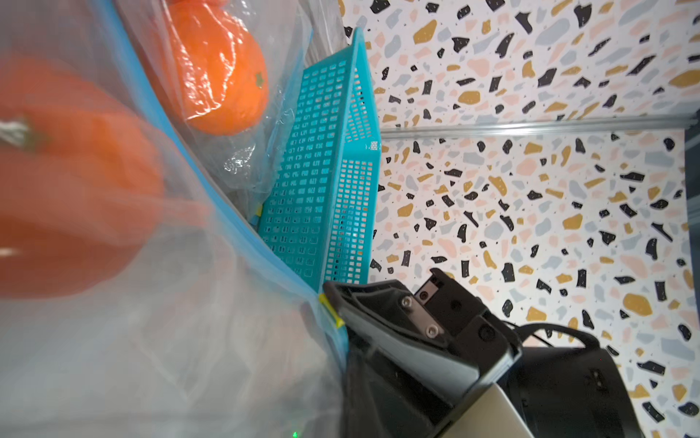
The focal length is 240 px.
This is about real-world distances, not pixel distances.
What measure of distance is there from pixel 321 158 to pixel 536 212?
2.523ft

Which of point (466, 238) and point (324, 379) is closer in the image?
point (324, 379)

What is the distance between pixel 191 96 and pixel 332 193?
138mm

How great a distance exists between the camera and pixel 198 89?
138 mm

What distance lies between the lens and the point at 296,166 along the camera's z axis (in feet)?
0.94

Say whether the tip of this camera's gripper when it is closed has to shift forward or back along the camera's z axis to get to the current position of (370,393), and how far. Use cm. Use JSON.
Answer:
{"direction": "back", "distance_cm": 2.3}

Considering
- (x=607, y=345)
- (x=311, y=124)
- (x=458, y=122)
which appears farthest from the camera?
(x=458, y=122)

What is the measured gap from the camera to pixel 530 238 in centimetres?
73.3

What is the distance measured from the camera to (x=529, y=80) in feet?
2.17

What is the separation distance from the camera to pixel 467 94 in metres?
0.73

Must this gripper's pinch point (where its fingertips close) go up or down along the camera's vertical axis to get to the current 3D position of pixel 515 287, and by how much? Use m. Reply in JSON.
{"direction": "down", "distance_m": 0.111}

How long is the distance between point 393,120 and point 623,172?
2.254 feet

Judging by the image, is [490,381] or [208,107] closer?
[490,381]

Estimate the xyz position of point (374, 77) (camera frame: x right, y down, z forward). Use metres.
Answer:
(0.085, -0.411, 0.715)

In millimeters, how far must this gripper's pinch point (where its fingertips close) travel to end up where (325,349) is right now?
10

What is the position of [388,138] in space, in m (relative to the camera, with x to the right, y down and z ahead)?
(0.157, -0.311, 0.912)

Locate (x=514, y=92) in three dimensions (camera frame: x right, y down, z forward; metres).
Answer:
(0.483, -0.364, 0.702)

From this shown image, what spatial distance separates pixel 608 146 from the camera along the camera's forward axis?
0.73 metres

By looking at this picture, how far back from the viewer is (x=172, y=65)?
0.12 metres

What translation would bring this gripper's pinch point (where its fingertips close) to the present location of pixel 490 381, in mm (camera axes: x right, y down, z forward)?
(68, 17, 20)

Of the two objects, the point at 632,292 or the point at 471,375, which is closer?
the point at 471,375

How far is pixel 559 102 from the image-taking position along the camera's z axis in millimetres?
714

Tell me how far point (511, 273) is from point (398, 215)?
1.215 feet

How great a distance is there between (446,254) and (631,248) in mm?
476

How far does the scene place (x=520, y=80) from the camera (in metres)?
0.66

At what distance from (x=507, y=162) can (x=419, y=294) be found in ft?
2.72

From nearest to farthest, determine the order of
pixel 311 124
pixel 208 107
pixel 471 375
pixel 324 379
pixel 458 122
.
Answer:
pixel 324 379
pixel 471 375
pixel 208 107
pixel 311 124
pixel 458 122
